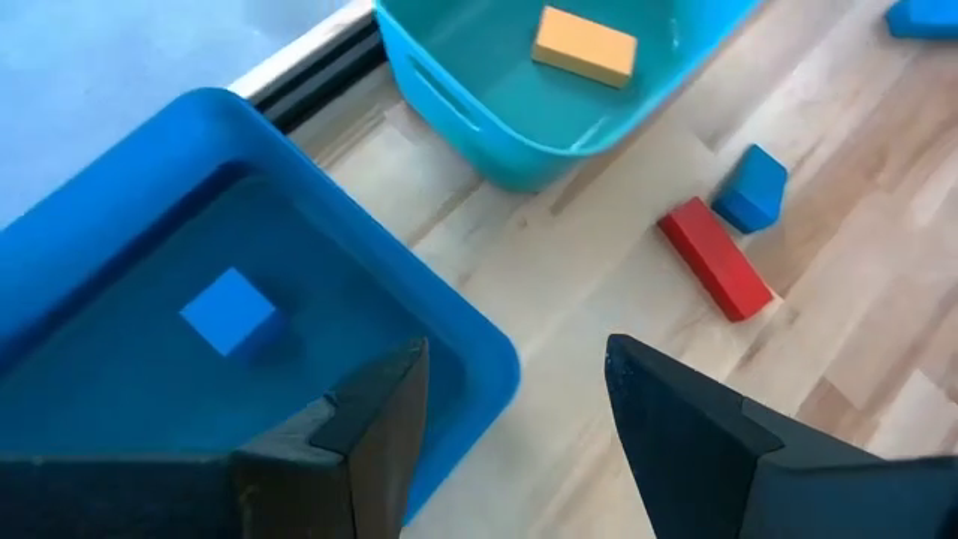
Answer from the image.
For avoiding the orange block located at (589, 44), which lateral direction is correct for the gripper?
left
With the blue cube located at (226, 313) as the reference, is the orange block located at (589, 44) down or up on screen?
up
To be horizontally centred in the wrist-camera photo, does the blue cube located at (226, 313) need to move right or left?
right
